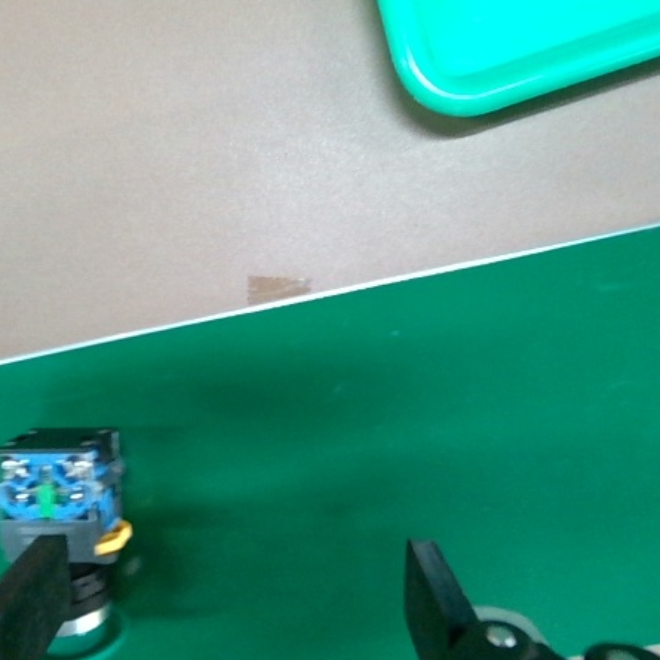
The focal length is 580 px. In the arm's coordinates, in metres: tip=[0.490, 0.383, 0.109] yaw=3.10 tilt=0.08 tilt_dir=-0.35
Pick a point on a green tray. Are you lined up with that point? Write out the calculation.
Green tray: pixel (543, 48)
Where the gripper would land: (257, 501)
Gap right in the picture ≈ 0.120 m
Gap up in the picture ≈ 0.179 m
Picture right, in the arm's axes = (cos(yaw), sin(yaw)) = (cos(3.10), sin(3.10)) = (-0.999, 0.042)
Picture up, in the arm's axes = (-sin(yaw), cos(yaw)) = (-0.042, -0.999)
Move = gap right × picture right + gap up × picture up = 0.120 × (-0.999, 0.042) + 0.179 × (-0.042, -0.999) = (-0.127, -0.174) m
Goal = tip + move = (0.490, 0.383) + (-0.127, -0.174) = (0.363, 0.209) m
Length of the move = √((-0.127)² + (-0.174)²) = 0.215 m
Lined up (within 0.02 m)? 0.215 ≥ 0.02, so no
